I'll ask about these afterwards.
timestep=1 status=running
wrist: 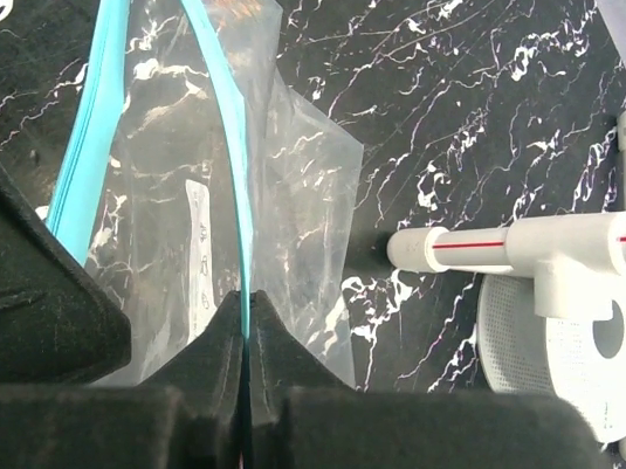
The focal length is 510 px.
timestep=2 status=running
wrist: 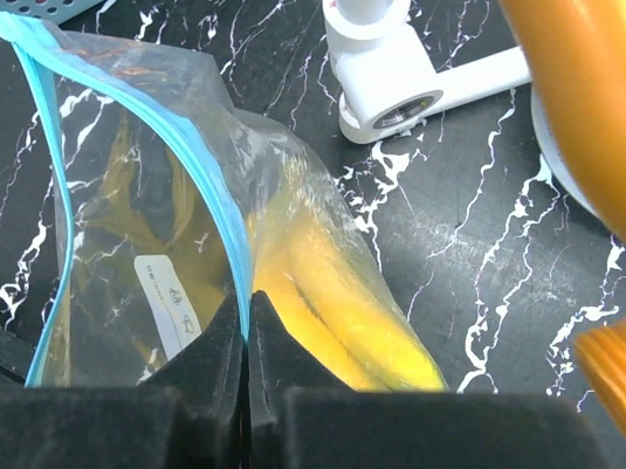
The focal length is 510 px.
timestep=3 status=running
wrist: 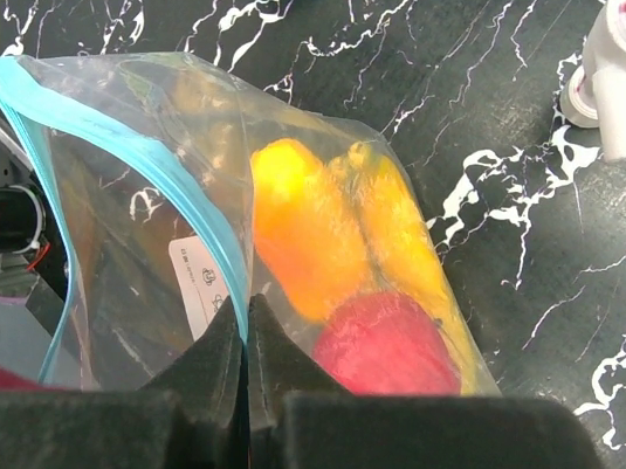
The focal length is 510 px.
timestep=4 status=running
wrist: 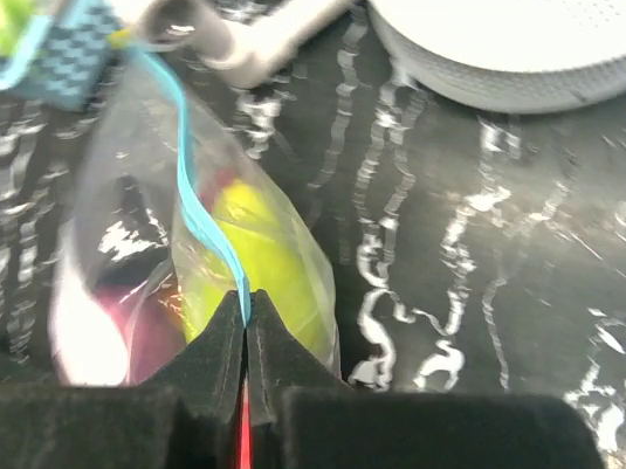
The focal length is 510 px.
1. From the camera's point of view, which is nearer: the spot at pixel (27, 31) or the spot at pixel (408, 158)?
spot at pixel (408, 158)
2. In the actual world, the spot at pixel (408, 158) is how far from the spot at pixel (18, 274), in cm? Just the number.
34.8
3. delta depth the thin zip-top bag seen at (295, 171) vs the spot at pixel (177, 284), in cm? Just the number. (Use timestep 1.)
4.8
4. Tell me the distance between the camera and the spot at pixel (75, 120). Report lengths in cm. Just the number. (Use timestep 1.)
28.4
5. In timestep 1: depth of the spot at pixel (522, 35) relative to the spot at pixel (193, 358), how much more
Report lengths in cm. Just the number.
45.5
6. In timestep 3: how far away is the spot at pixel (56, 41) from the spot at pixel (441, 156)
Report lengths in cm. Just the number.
36.2
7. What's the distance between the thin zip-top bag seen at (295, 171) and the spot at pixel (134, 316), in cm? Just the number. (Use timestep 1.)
15.0
